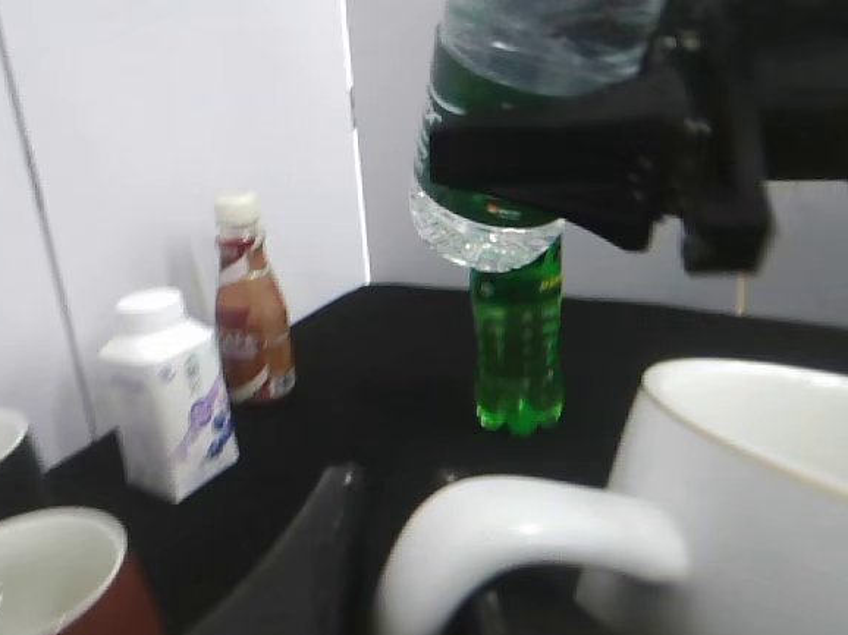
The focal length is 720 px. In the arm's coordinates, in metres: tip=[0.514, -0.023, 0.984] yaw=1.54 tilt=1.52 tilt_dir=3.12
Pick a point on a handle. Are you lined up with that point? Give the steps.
Handle: pixel (525, 536)
Spot straight below the gripper: below the picture
Offset right in the picture ~ 0.016 m
Offset up in the picture ~ -0.033 m, after correcting for the viewing angle (in raw pixels, the point is above the landing spot)
Picture right, in the arm's axes = (cos(yaw), sin(yaw)) = (cos(1.54), sin(1.54)) = (0.031, 1.000)
Picture up, in the arm's axes = (-sin(yaw), cos(yaw)) = (-1.000, 0.031)
Move = offset right * picture right + offset up * picture up = 0.016 * (0.031, 1.000) + (-0.033) * (-1.000, 0.031) = (0.033, 0.015) m
Goal = tip + move = (0.514, -0.023) + (0.033, 0.015) = (0.547, -0.008) m
Length of the move = sqrt(0.033**2 + 0.015**2) = 0.036 m
Lined up (within 0.02 m)? 0.036 >= 0.02, so no
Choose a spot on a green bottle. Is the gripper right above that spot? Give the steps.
Green bottle: pixel (517, 343)
Spot straight below the gripper: below the picture
Offset right in the picture ~ 0.077 m
Offset up in the picture ~ 0.339 m
Picture right, in the arm's axes = (cos(yaw), sin(yaw)) = (cos(1.54), sin(1.54)) = (0.031, 1.000)
Picture up, in the arm's axes = (-sin(yaw), cos(yaw)) = (-1.000, 0.031)
Move = offset right * picture right + offset up * picture up = 0.077 * (0.031, 1.000) + 0.339 * (-1.000, 0.031) = (-0.337, 0.088) m
Goal = tip + move = (0.514, -0.023) + (-0.337, 0.088) = (0.177, 0.065) m
Length of the move = sqrt((-0.337)**2 + 0.088**2) = 0.348 m
Lined up (within 0.02 m)? 0.348 >= 0.02, so no
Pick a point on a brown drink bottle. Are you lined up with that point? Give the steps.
Brown drink bottle: pixel (248, 323)
Spot straight below the gripper: below the picture
Offset right in the picture ~ -0.114 m
Offset up in the picture ~ 0.404 m
Picture right, in the arm's axes = (cos(yaw), sin(yaw)) = (cos(1.54), sin(1.54)) = (0.031, 1.000)
Picture up, in the arm's axes = (-sin(yaw), cos(yaw)) = (-1.000, 0.031)
Move = offset right * picture right + offset up * picture up = -0.114 * (0.031, 1.000) + 0.404 * (-1.000, 0.031) = (-0.408, -0.101) m
Goal = tip + move = (0.514, -0.023) + (-0.408, -0.101) = (0.106, -0.124) m
Length of the move = sqrt((-0.408)**2 + (-0.101)**2) = 0.420 m
Lined up (within 0.02 m)? 0.420 >= 0.02, so no
